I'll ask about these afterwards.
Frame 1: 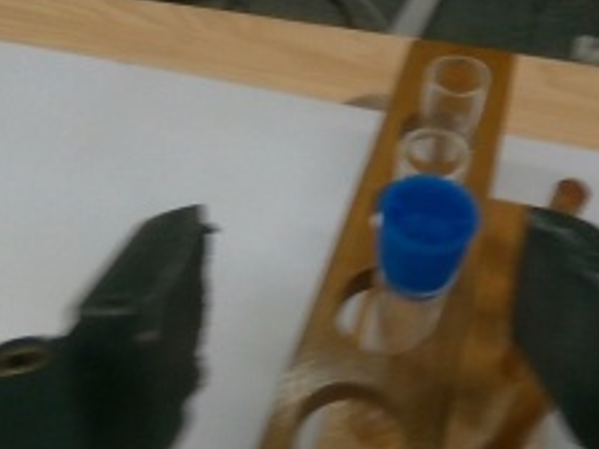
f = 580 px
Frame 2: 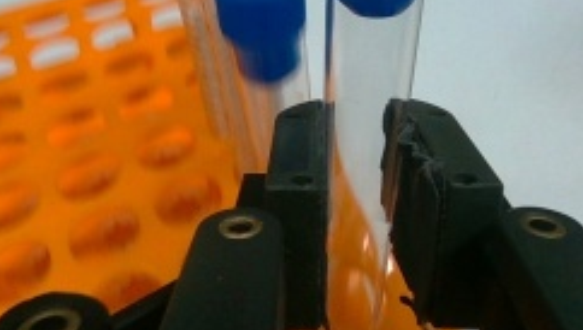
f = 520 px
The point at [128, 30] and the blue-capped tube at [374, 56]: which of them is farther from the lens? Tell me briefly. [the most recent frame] I think the point at [128, 30].
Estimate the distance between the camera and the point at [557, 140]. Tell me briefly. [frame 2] It's 21 centimetres away.
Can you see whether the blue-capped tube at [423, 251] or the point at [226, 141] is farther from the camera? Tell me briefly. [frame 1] The point at [226, 141] is the farther one.
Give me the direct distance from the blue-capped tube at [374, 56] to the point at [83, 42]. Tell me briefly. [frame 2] Around 16 centimetres.
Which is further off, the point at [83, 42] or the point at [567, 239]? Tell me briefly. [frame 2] The point at [83, 42] sits farther back.
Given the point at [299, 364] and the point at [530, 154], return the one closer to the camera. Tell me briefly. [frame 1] The point at [299, 364], it seems.
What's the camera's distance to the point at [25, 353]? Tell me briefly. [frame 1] It's about 7 centimetres away.
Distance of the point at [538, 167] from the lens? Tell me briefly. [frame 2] 20 centimetres.
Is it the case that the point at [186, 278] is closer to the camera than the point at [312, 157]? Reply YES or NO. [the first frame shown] YES
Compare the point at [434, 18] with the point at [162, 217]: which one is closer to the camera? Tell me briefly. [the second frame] The point at [162, 217], by the look of it.
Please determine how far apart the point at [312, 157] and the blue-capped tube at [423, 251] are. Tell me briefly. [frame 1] That's roughly 21 centimetres.
